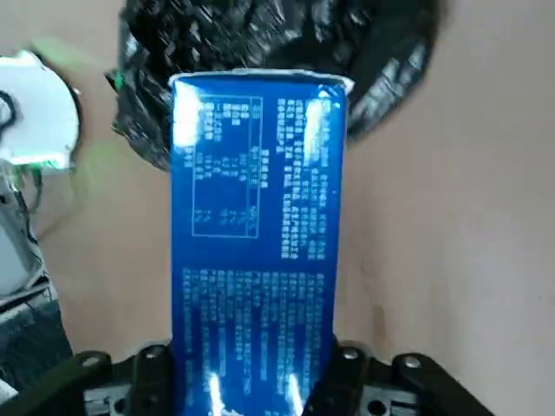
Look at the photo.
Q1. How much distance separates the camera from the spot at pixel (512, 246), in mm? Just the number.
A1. 352

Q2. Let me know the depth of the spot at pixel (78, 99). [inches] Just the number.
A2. 21.5

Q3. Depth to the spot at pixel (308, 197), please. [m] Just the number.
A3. 0.094

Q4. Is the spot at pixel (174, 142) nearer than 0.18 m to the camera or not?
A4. yes

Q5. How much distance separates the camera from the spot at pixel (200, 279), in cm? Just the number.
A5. 10.0

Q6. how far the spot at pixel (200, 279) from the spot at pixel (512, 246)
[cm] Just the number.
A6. 36.9

